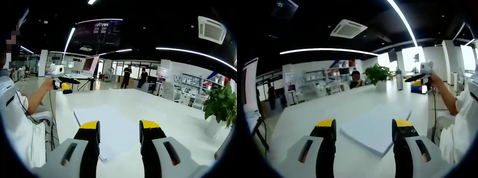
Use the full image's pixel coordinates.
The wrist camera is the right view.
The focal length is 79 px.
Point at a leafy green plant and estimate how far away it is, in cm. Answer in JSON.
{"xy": [378, 73], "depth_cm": 87.8}
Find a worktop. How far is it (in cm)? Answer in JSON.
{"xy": [315, 111], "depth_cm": 54.1}
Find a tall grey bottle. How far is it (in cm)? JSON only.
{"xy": [400, 78], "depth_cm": 80.7}
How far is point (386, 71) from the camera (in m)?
0.87
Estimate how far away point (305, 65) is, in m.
3.83
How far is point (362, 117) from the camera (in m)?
0.40
